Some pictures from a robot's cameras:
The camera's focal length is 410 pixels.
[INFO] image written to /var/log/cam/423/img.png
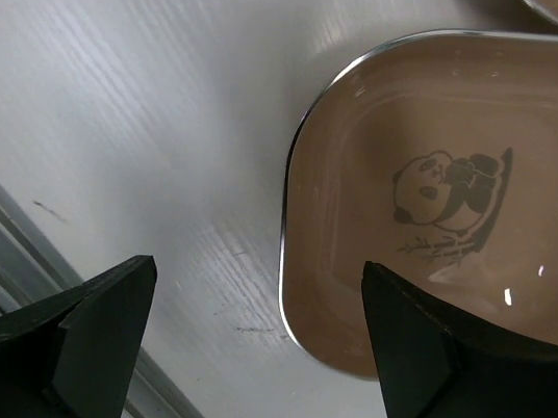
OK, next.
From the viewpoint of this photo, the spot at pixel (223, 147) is 17.8 centimeters away.
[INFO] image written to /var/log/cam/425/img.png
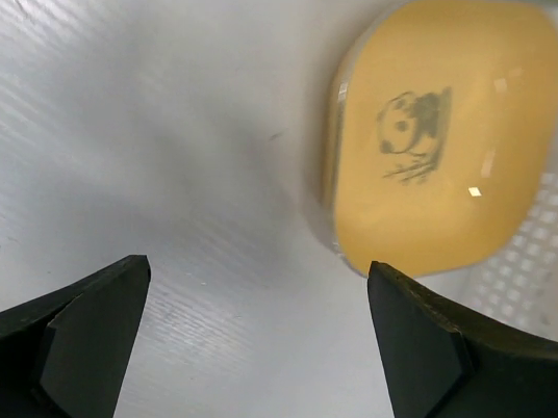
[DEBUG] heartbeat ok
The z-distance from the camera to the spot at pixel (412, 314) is 10.1 centimeters.
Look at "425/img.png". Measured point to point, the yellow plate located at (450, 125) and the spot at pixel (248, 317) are 16.5 centimeters apart.
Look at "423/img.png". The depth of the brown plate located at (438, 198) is 18.6 centimeters.
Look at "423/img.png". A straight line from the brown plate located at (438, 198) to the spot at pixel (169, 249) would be 12.9 centimeters long.
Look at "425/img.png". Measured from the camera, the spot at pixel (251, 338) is 24.3 centimeters away.
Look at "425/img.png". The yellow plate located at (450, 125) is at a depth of 24.7 centimeters.
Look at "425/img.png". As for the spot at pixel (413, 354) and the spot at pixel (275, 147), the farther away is the spot at pixel (275, 147).
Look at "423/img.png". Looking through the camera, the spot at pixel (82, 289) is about 10.7 centimeters away.
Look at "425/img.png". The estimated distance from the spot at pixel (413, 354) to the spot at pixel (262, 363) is 17.0 centimeters.
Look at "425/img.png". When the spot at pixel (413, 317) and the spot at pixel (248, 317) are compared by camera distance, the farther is the spot at pixel (248, 317).
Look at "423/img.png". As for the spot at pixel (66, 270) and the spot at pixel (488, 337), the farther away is the spot at pixel (66, 270).
